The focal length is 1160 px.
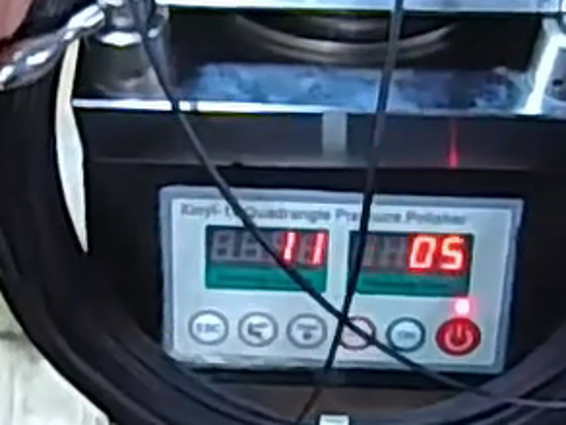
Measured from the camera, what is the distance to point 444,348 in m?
0.525

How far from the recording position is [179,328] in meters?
0.520

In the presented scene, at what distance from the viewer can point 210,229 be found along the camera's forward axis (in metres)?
0.502

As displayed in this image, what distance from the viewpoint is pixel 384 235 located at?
500 mm

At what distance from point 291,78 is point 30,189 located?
11.2 cm

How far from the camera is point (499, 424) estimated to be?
1.600 feet

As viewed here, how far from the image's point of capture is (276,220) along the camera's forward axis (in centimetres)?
49.7

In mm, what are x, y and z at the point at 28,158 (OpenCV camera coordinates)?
(-100, -21, 452)

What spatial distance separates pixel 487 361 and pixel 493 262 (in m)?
0.049

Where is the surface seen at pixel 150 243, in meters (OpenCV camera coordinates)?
(-0.058, 0.013, 0.505)

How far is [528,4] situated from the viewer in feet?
1.419

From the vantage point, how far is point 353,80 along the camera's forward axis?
0.456 meters

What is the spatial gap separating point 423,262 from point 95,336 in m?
0.144

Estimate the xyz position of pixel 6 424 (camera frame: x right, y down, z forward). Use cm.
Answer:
(-15.0, 11.5, 63.2)

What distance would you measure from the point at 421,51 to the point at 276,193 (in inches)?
3.39

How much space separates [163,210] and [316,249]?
68 millimetres

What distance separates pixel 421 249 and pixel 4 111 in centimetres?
18.7

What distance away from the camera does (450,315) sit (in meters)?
0.517
